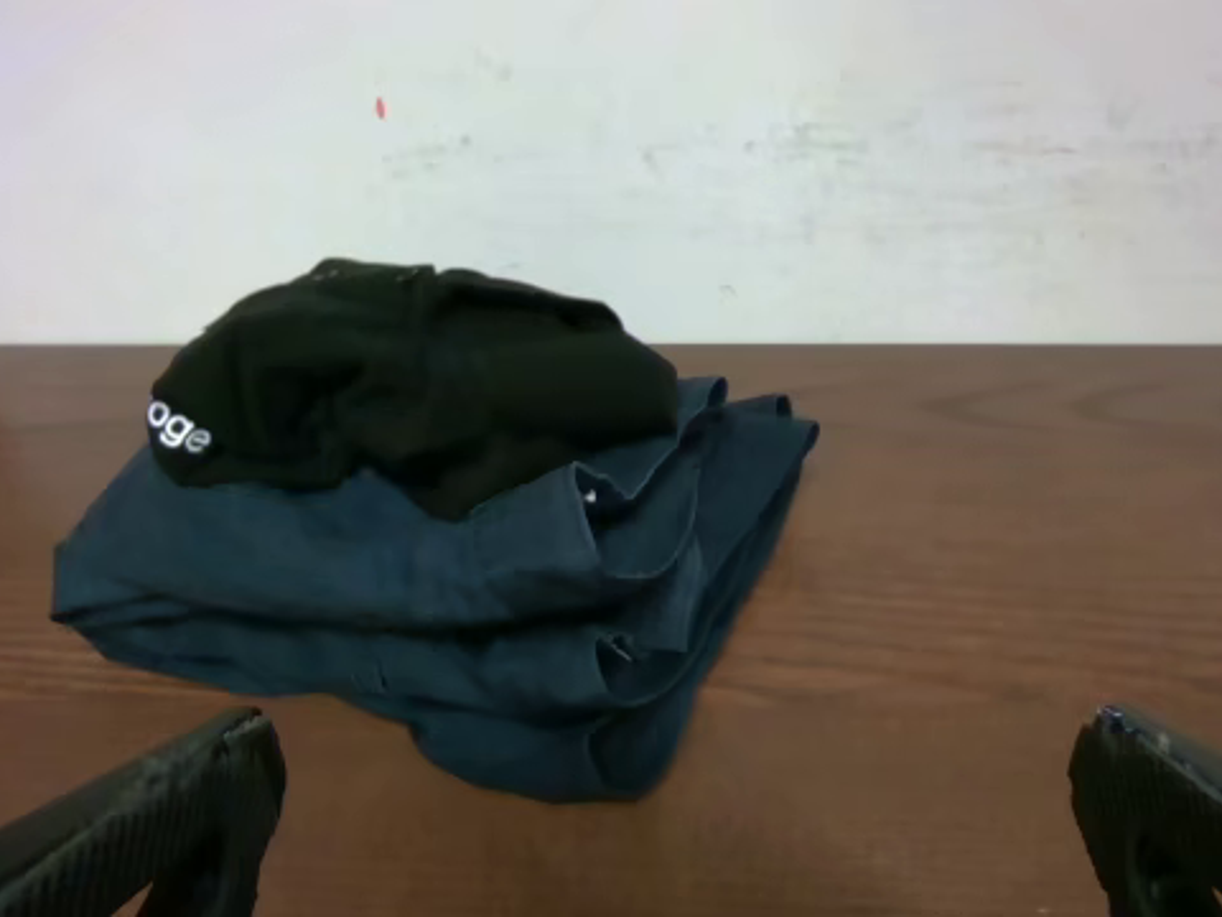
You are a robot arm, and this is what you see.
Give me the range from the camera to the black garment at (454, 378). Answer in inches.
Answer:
The depth is 12.6 in.
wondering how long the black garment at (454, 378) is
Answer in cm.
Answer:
About 19.9 cm.
